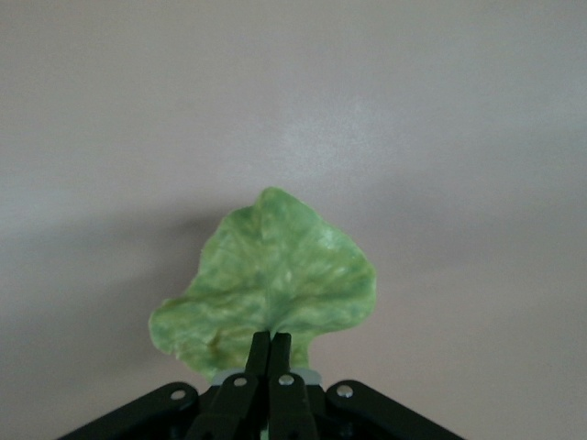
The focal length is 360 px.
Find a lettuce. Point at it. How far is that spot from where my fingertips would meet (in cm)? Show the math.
Where the fingertips would meet: pixel (272, 350), depth ≈ 16.4 cm
Lettuce: pixel (280, 270), depth ≈ 17.1 cm
Ahead = object depth − fingertip depth = 17.1 − 16.4 = 0.7 cm
Right of the fingertips ≈ 0.3 cm
Down from the fingertips ≈ -3.6 cm
Distance = √(ahead² + right² + down²) = √(0.7² + 0.3² + (-3.6)²) = 3.7 cm
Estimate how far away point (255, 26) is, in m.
0.320
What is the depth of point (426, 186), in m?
0.354
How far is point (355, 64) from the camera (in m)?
0.334
